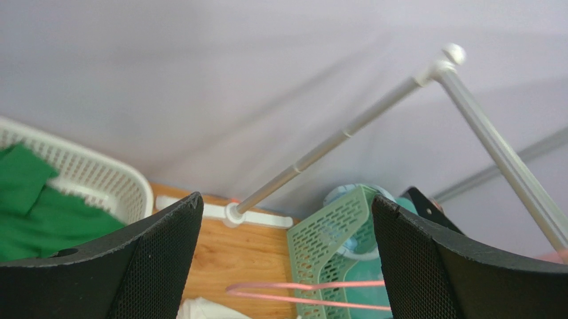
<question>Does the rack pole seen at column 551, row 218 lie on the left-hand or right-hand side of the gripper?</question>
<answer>Right</answer>
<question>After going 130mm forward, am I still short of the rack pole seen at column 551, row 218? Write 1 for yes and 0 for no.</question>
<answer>0</answer>
